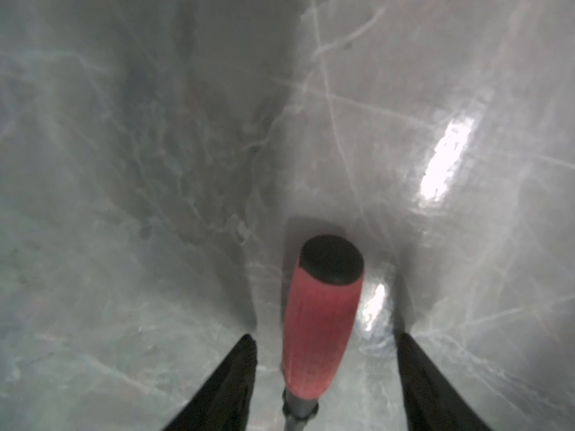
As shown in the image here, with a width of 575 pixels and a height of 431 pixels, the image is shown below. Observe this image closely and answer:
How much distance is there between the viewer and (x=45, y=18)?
7.2 cm

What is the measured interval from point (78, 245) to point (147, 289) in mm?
29

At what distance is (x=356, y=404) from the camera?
111 millimetres

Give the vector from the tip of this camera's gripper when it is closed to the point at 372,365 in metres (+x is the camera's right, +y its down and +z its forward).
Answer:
(0.024, 0.010, 0.004)

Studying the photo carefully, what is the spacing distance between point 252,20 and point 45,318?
14.9 cm

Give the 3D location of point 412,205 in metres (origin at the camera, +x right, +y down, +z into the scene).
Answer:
(0.039, -0.003, 0.070)

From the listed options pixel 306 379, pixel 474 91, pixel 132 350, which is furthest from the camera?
pixel 132 350

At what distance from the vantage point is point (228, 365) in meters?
0.082

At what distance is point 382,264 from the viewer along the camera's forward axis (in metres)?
0.080

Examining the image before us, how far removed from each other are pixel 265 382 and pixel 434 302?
83 mm

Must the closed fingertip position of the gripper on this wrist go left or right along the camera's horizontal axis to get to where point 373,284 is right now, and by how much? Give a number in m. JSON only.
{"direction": "right", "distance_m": 0.019}

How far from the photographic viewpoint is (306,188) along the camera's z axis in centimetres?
7.5

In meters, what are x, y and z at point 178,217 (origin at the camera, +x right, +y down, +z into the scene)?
(-0.037, 0.000, 0.089)

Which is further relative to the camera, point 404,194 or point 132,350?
point 132,350

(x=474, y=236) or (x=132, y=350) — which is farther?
(x=132, y=350)

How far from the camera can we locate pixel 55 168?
0.091 m

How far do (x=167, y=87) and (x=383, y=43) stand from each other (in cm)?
6.0

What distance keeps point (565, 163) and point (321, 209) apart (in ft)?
0.223

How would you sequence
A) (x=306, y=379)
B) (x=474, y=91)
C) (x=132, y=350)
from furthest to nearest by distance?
(x=132, y=350)
(x=306, y=379)
(x=474, y=91)

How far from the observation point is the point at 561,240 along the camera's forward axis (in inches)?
2.52

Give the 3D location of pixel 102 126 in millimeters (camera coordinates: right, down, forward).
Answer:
(-56, -26, 81)

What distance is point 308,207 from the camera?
0.077 metres

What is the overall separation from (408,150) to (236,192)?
5.4 cm

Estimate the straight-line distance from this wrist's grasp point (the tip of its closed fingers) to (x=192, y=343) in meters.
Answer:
0.057

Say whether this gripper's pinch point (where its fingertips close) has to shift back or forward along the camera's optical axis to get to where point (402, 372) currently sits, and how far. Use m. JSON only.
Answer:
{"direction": "back", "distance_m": 0.026}

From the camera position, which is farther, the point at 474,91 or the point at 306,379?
the point at 306,379

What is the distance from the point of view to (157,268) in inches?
3.94
